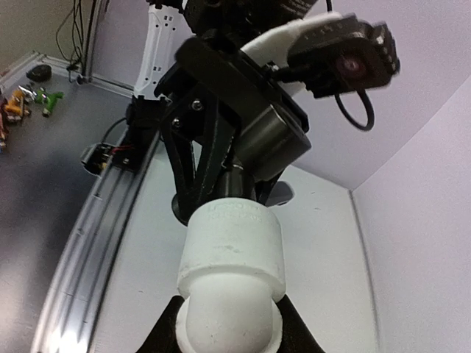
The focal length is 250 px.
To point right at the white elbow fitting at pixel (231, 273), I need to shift 0.002 m to the left and 0.031 m up.
